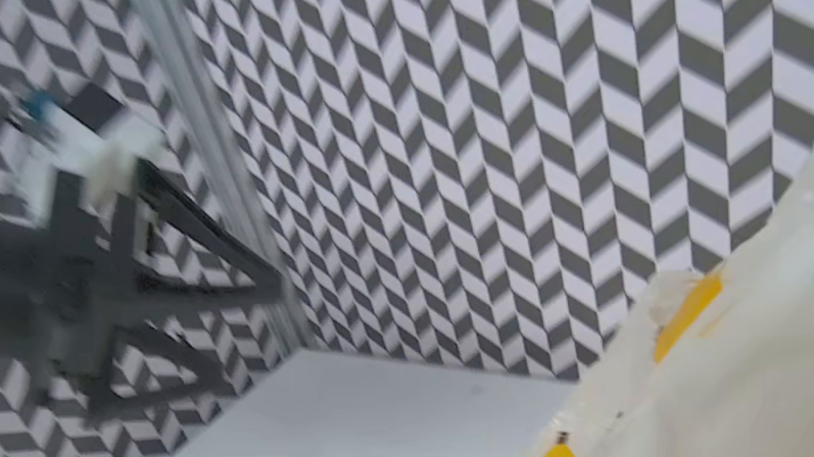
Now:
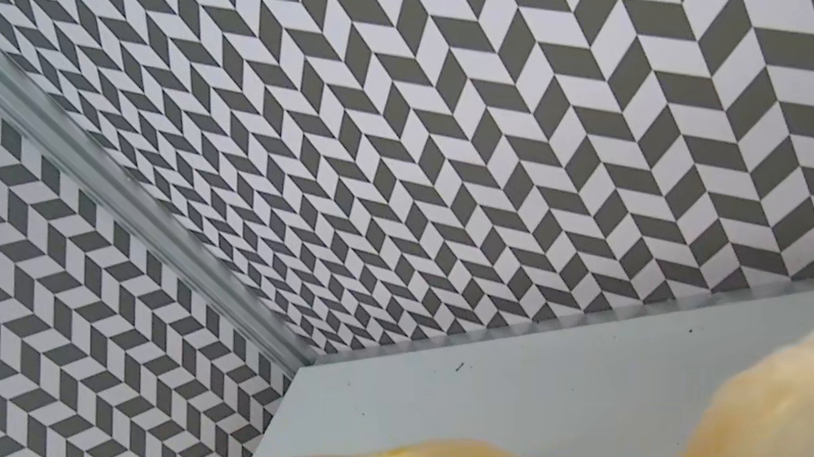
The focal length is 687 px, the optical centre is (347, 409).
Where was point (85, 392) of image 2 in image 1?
hidden
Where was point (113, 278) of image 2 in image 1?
hidden
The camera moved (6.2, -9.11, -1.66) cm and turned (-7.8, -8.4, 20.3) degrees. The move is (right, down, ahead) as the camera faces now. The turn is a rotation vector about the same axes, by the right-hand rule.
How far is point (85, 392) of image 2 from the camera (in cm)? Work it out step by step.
In image 1: hidden, so can't triangulate
Estimated depth ~ 67.2 cm
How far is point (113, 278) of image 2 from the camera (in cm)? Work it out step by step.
In image 1: hidden, so can't triangulate
Estimated depth ~ 68.8 cm
